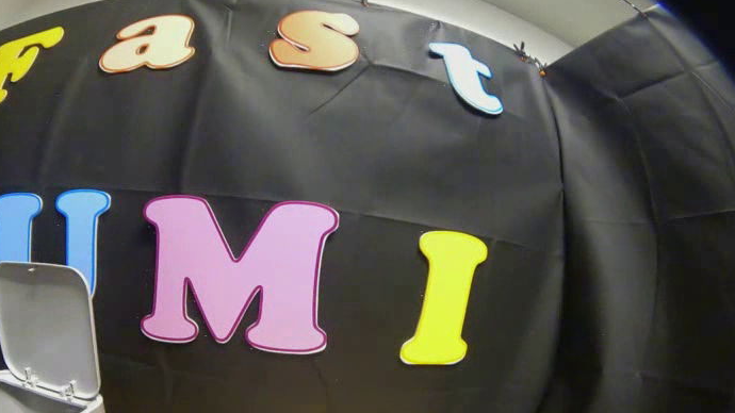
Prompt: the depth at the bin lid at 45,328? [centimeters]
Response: About 25.4 centimeters from the camera.

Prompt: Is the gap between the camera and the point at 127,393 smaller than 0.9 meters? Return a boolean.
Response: true

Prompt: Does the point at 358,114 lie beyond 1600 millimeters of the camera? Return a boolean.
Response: false

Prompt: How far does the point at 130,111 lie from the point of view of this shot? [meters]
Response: It's about 0.565 meters away.

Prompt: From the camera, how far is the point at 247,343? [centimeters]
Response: 56.5 centimeters or so.

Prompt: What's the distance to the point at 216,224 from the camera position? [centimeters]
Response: The point at 216,224 sits about 57.8 centimeters away.

